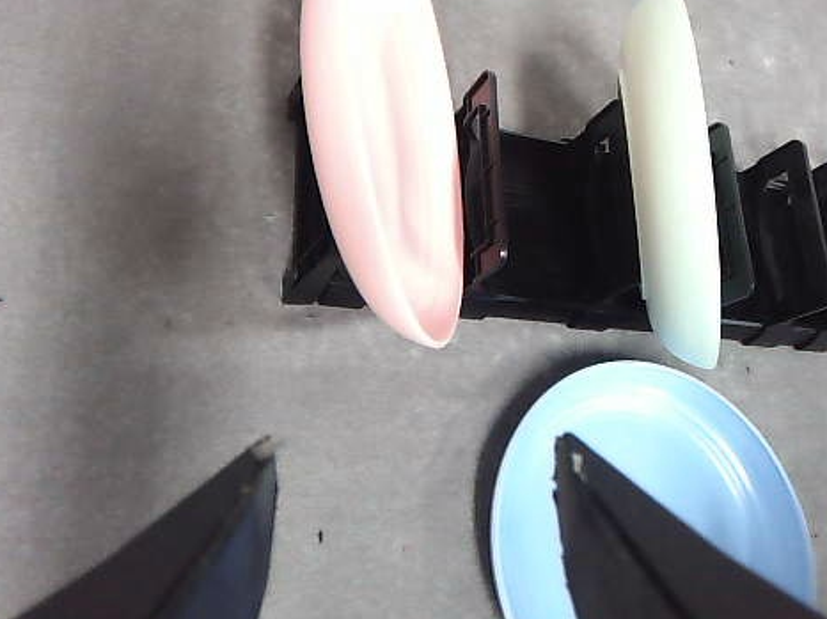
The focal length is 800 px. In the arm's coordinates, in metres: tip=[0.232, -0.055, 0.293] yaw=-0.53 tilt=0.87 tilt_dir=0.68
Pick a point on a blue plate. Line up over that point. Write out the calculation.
Blue plate: pixel (671, 483)
Where the gripper would land: (182, 586)
Offset right in the image ≈ 0.260 m
Offset up in the image ≈ 0.059 m
Image right, in the arm's axes = (cos(yaw), sin(yaw)) = (cos(-0.53), sin(-0.53)) = (0.863, -0.506)
Image up, in the arm's axes = (-sin(yaw), cos(yaw)) = (0.506, 0.863)
Move = offset right × image right + offset up × image up = 0.260 × (0.863, -0.506) + 0.059 × (0.506, 0.863) = (0.254, -0.081) m
Target = tip + move = (0.232, -0.055) + (0.254, -0.081) = (0.486, -0.136) m
Length of the move = √(0.254² + (-0.081)²) = 0.267 m
Already lined up (within 0.02 m)? 0.267 ≥ 0.02, so no
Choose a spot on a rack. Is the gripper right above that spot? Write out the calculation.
Rack: pixel (547, 222)
Where the gripper would land: (182, 586)
Offset right in the image ≈ 0.180 m
Offset up in the image ≈ 0.201 m
Image right, in the arm's axes = (cos(yaw), sin(yaw)) = (cos(-0.53), sin(-0.53)) = (0.863, -0.506)
Image up, in the arm's axes = (-sin(yaw), cos(yaw)) = (0.506, 0.863)
Move = offset right × image right + offset up × image up = 0.180 × (0.863, -0.506) + 0.201 × (0.506, 0.863) = (0.257, 0.082) m
Target = tip + move = (0.232, -0.055) + (0.257, 0.082) = (0.489, 0.027) m
Length of the move = √(0.257² + 0.082²) = 0.270 m
Lined up (within 0.02 m)? 0.270 ≥ 0.02, so no
